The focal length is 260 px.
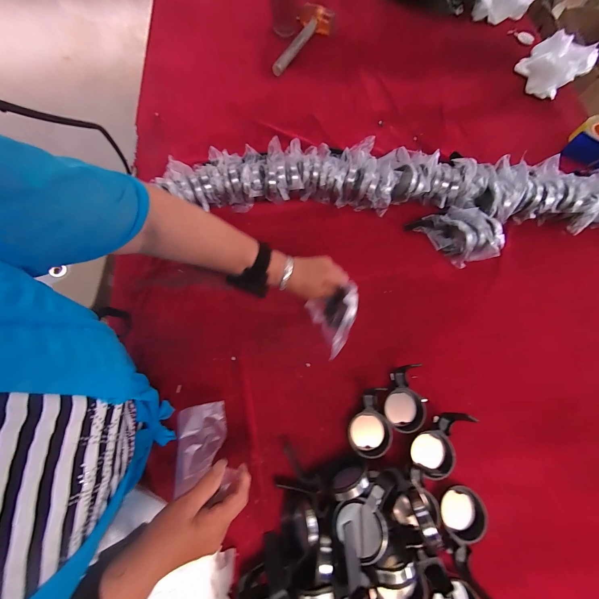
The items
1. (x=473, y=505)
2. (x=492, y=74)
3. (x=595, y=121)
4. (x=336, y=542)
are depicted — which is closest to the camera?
(x=336, y=542)

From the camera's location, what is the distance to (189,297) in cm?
53.9

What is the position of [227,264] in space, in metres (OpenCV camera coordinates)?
(-0.100, -0.049, 0.359)

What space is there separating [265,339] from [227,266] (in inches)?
7.44

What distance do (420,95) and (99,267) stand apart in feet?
3.539

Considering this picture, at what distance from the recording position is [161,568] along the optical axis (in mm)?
271

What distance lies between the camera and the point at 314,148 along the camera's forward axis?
610 mm

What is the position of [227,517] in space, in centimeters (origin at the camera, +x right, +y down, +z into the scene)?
(-8.0, 24.2, 28.8)

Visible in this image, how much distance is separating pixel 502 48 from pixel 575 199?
64.9 cm

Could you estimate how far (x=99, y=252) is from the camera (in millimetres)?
266

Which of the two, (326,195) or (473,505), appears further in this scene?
(326,195)

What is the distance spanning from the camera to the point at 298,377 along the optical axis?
0.485 metres

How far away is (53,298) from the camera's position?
0.215 m

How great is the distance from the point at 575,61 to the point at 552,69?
0.098 metres

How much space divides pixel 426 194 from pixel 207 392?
611 millimetres

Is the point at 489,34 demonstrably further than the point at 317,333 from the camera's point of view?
Yes

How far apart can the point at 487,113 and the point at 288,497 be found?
41.55 inches

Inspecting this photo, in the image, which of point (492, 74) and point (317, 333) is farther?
point (492, 74)

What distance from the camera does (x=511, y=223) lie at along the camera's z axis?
0.592 m

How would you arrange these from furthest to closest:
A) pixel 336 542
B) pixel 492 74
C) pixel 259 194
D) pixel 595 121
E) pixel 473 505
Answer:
pixel 492 74 > pixel 595 121 > pixel 259 194 > pixel 473 505 > pixel 336 542

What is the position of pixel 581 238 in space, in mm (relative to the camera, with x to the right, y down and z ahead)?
(628, -136, 576)

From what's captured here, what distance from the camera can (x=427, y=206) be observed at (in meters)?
0.592

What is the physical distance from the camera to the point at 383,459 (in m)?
0.423
